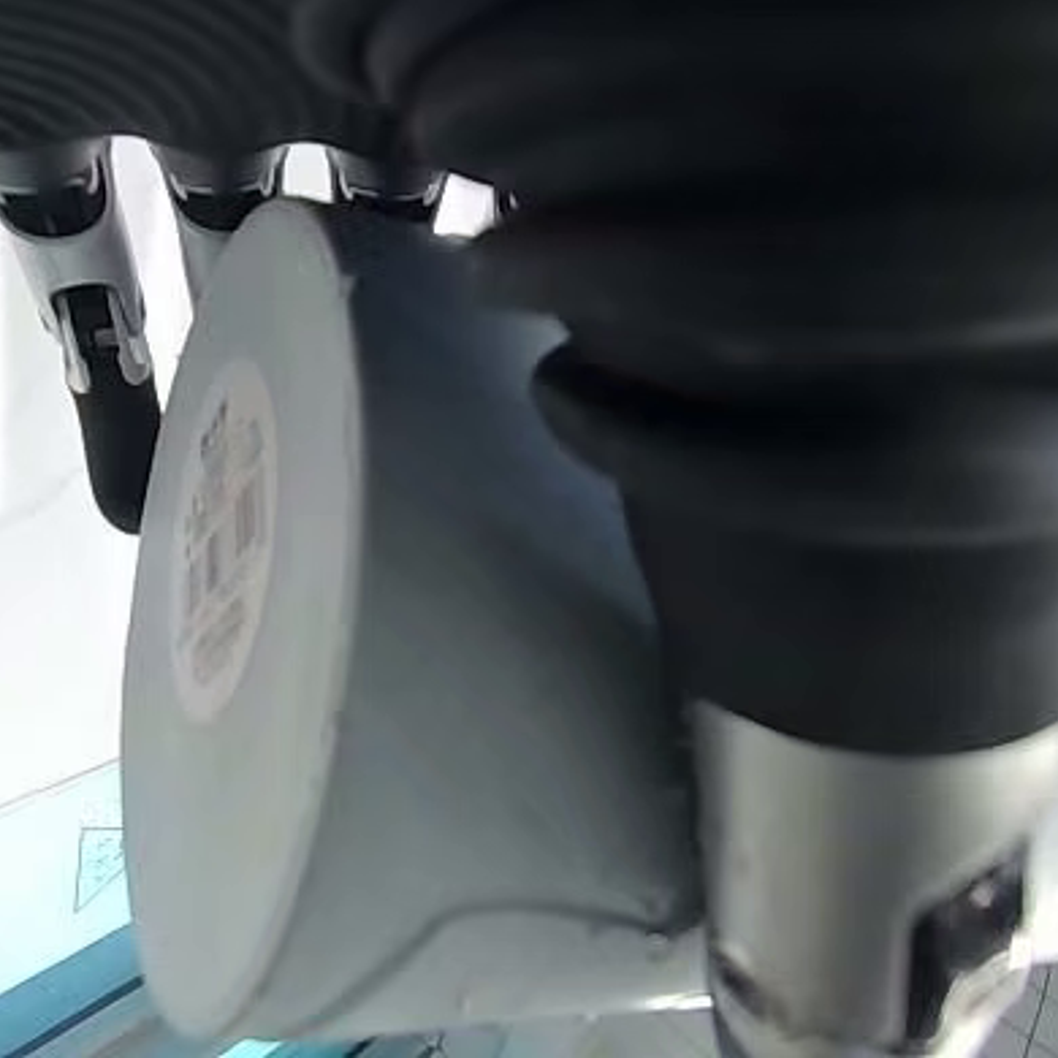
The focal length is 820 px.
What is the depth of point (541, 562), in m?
0.074
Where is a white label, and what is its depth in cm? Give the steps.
Location: (226, 527)
Endpoints: (206, 721), (242, 362)
Size in the image = sqrt((242 - 206)**2 + (721 - 362)**2) = 361 px
True size ~ 4.3 cm
Depth = focal length * true size / size in the image = 820 * 4.3 / 361 = 9.8 cm
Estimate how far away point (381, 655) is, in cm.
6.9
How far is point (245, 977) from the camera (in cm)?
7.3
